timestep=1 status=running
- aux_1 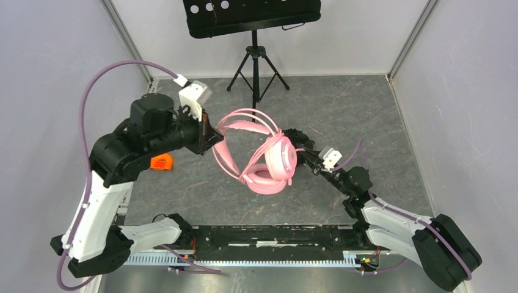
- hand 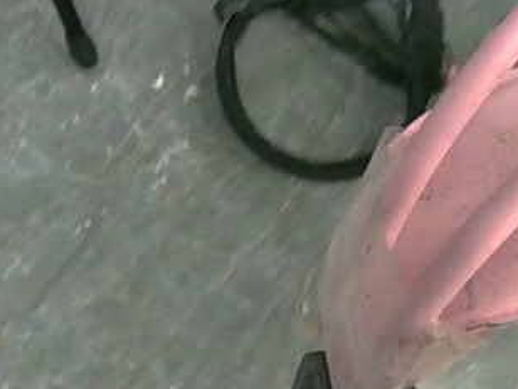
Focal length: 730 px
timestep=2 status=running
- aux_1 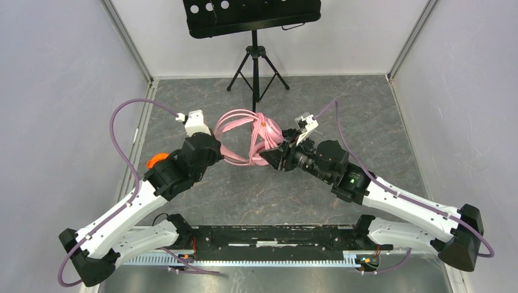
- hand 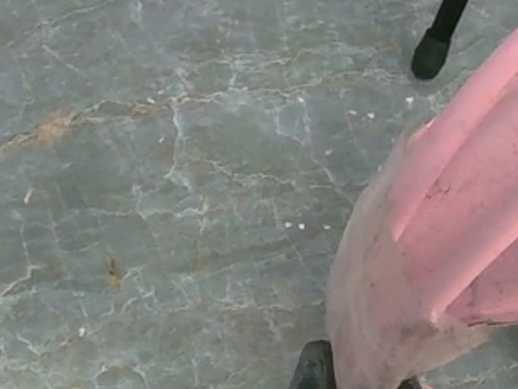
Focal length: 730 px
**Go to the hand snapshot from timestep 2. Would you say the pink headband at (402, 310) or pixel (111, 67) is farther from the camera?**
pixel (111, 67)

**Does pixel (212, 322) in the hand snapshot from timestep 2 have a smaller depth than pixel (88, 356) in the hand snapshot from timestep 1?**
yep

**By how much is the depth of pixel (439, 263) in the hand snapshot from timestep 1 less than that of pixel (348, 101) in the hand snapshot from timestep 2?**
12.6 inches

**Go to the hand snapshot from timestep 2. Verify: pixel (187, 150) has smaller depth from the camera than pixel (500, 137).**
nope

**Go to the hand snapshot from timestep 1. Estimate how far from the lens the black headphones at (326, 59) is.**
23.1 inches

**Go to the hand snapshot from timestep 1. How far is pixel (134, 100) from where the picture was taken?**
22.2 inches

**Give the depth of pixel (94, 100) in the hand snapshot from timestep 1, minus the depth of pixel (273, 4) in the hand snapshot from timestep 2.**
5.3 inches

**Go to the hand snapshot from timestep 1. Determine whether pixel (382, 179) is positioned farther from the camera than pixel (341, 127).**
nope

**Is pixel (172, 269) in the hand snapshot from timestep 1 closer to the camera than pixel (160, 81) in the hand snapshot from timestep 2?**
nope

